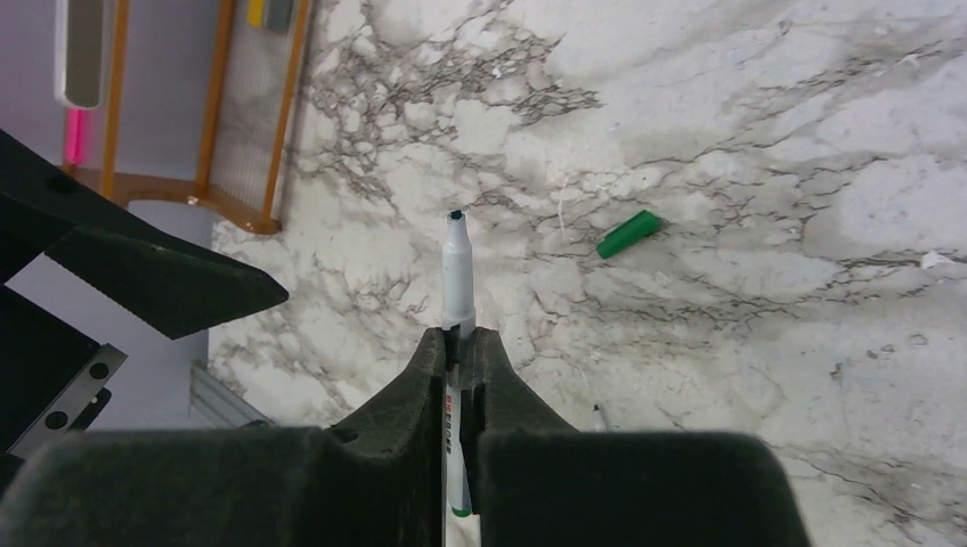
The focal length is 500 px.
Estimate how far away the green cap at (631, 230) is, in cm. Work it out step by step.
True span: about 4.3 cm
Edges: (595, 250), (658, 216)
Span in the image = sqrt((658 - 595)^2 + (250 - 216)^2) = 72 px
Distance from the camera = focal length * true span / span in the image = 500 * 4.3 / 72 = 29.9 cm
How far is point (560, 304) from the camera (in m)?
0.34
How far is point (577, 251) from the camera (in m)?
0.33
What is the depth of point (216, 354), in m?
0.69
